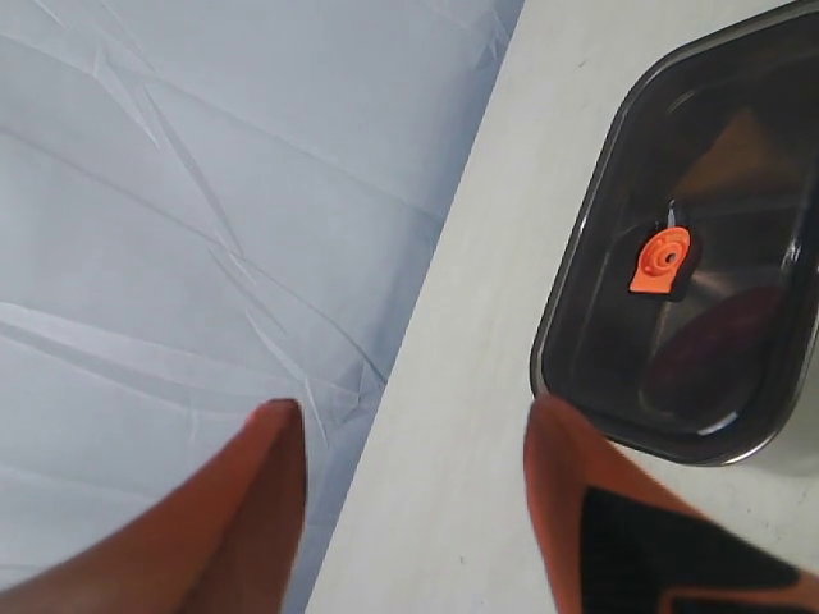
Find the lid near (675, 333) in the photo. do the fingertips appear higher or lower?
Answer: The fingertips are lower in the photo.
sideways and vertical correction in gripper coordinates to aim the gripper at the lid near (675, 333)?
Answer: The gripper should go 14.8 centimeters right and 8.1 centimeters down.
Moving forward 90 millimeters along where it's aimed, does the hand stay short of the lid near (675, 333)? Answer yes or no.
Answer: yes
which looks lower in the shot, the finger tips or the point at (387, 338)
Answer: The finger tips are lower in the shot.
